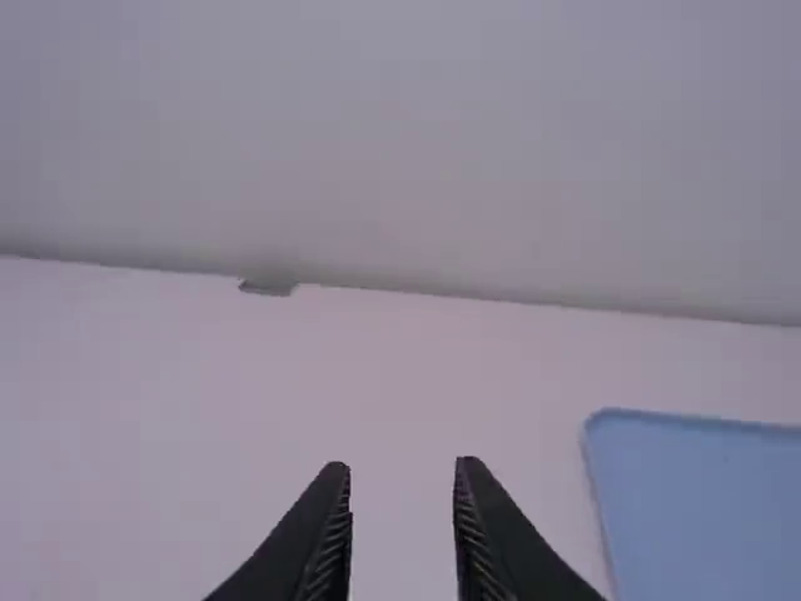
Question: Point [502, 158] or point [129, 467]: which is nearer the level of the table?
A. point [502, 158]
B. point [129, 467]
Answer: B

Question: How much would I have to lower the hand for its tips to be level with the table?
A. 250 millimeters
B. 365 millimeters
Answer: A

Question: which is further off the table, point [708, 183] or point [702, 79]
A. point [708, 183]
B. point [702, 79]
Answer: B

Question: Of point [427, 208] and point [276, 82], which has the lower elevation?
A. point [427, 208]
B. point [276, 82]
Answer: A

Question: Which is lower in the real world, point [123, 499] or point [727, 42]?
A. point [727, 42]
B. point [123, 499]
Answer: B

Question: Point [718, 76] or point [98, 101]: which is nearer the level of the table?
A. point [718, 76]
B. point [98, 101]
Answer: B

